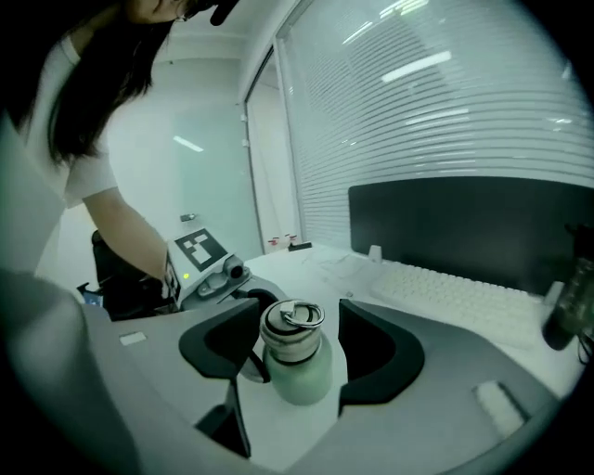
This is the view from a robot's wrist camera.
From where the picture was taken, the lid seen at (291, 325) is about 0.099 m away.
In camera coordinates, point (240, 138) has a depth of 1.318 m.
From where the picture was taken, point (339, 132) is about 0.447 m away.
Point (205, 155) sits 1.194 m from the camera.
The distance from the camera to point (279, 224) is 1.913 m.
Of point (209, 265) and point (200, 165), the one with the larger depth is point (200, 165).
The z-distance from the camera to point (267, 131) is 1.661 m.
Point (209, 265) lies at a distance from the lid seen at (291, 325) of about 0.121 m.
